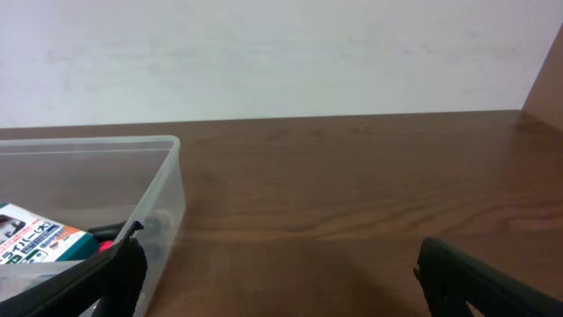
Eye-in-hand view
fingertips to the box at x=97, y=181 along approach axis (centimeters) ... 24.0
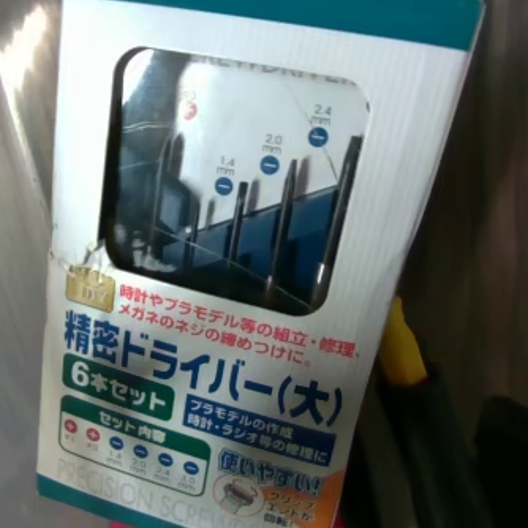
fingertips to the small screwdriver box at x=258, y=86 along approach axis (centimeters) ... 2.6
